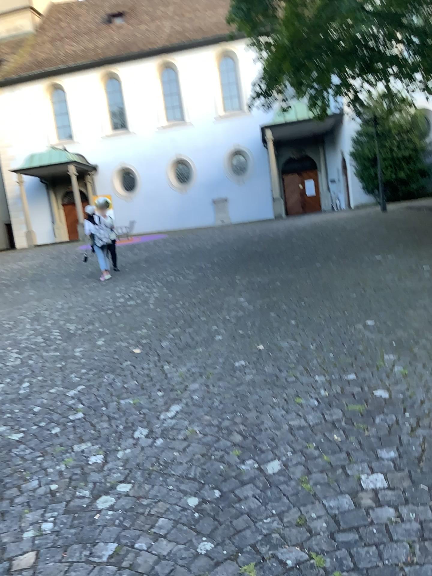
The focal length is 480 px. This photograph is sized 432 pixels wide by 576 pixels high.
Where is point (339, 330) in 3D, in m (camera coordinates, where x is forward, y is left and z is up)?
(4.11, -1.07, -0.42)

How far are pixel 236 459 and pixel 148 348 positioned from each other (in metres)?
2.21

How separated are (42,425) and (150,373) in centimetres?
93

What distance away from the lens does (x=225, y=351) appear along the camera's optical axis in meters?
4.11

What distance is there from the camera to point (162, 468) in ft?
8.11

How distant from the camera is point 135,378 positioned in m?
3.82

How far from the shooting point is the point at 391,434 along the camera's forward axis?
2406mm

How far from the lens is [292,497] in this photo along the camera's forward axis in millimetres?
2074

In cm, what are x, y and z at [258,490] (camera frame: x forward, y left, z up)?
(216, -20, -94)

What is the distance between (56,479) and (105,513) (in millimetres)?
486

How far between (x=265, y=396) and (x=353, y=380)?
573 mm

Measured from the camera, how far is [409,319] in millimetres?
4102

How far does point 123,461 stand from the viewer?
8.53 ft

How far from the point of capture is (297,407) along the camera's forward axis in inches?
113

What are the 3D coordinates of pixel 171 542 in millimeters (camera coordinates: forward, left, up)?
(1928, 177, -1048)

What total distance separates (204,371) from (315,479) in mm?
1667

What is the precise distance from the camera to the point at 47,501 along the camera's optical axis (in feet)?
7.70
